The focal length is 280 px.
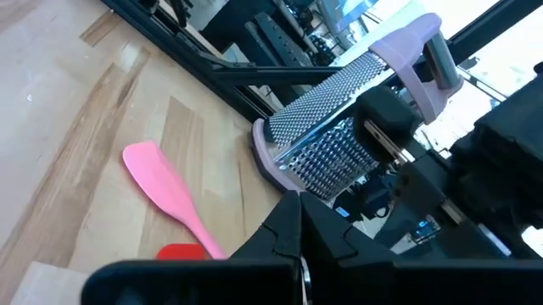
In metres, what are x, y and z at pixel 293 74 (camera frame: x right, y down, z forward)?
(0.027, -0.116, 0.391)

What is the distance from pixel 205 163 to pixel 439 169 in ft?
0.613

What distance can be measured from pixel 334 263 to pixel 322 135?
10.52 inches

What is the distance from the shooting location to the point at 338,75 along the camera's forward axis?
33.1cm

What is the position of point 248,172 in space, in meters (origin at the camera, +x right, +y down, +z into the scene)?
(-0.029, 0.019, 0.312)

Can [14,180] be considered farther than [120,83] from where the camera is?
No

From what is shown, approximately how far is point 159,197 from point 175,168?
1.49 inches

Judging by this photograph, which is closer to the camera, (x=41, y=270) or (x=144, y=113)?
(x=41, y=270)

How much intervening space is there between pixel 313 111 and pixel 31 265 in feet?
0.911

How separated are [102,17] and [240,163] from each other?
0.658 ft

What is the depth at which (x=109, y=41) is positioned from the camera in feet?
0.827

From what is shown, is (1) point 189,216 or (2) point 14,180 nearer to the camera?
(2) point 14,180

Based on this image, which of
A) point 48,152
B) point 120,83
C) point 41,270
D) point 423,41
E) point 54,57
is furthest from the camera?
point 423,41

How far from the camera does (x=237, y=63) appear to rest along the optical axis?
14.61 inches

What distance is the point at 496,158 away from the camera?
0.142 m

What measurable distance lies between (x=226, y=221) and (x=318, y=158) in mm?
150

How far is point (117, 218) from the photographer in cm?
15.3

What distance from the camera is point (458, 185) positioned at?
158 millimetres

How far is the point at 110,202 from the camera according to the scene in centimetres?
15.6

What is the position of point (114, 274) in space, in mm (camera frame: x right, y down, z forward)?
(-21, 16, 36)

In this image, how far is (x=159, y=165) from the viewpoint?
20.1 cm

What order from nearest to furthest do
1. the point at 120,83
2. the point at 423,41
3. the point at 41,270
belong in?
the point at 41,270, the point at 120,83, the point at 423,41

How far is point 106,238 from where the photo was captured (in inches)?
5.57
